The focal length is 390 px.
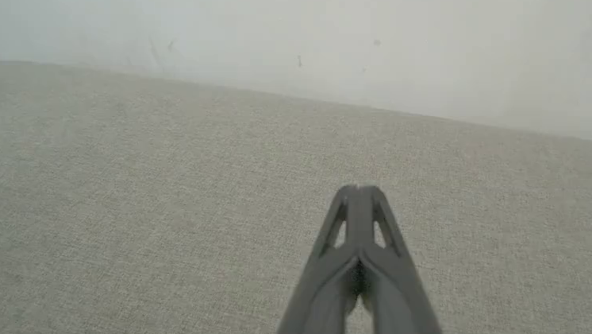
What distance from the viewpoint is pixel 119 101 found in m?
0.497

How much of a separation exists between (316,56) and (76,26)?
0.450 m

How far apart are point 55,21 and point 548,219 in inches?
33.88

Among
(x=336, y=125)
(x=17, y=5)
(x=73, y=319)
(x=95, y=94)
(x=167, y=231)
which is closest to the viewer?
(x=73, y=319)

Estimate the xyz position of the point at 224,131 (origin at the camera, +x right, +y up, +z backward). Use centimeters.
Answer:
(-7.4, 3.7, -43.1)

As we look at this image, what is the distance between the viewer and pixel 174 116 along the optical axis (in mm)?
461

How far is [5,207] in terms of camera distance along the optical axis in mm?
343

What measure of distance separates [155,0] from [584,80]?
2.283 feet

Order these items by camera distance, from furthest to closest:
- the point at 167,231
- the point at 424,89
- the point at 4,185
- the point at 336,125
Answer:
1. the point at 424,89
2. the point at 336,125
3. the point at 4,185
4. the point at 167,231

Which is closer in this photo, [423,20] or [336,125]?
[336,125]

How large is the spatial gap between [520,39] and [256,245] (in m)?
0.480

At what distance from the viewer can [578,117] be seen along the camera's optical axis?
558 mm

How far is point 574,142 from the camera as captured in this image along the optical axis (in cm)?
43.7

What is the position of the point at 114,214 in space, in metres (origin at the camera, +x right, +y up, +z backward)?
(-0.139, -0.036, -0.332)

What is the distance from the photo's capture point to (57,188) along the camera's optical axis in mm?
358

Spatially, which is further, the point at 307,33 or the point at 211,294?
the point at 307,33

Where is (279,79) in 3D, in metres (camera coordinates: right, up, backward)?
(-0.029, 0.153, -0.696)

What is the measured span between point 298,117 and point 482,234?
24.9 cm

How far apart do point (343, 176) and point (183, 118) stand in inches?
7.93

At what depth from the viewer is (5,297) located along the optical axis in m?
0.283

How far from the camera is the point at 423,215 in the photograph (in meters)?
0.319

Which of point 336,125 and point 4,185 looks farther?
point 336,125

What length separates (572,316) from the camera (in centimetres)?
24.3
